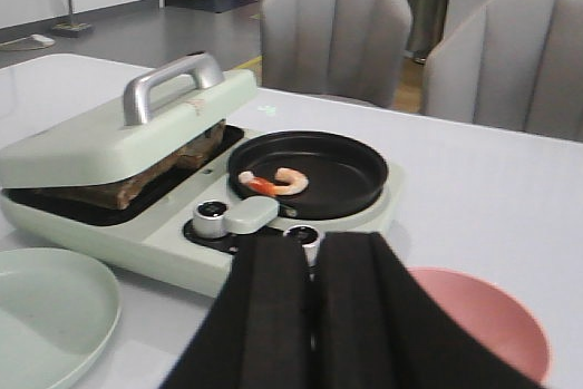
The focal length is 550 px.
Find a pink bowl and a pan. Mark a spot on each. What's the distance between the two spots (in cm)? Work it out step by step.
Pink bowl: at (492, 314), depth: about 41.4 cm
Pan: at (345, 172), depth: about 59.5 cm
Offset in the image plane: about 13.1 cm
Depth offset = 59.5 - 41.4 = 18.1 cm
Straight-line distance = sqrt(offset in the image plane^2 + depth offset^2) = sqrt(13.1^2 + 18.1^2) = 22.3 cm
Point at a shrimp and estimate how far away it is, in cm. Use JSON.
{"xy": [295, 181], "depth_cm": 55.3}
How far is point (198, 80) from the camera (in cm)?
57.0
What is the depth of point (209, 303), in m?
0.47
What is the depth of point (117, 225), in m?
0.48
